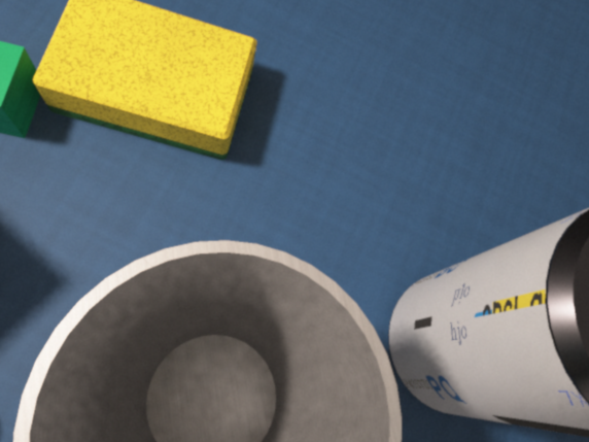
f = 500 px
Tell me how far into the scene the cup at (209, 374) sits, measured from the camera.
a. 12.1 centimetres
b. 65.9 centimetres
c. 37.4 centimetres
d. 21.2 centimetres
d
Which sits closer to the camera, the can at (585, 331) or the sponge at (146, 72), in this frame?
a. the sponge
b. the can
b
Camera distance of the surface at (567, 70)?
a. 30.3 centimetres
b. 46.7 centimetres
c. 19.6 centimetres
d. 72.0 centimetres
a
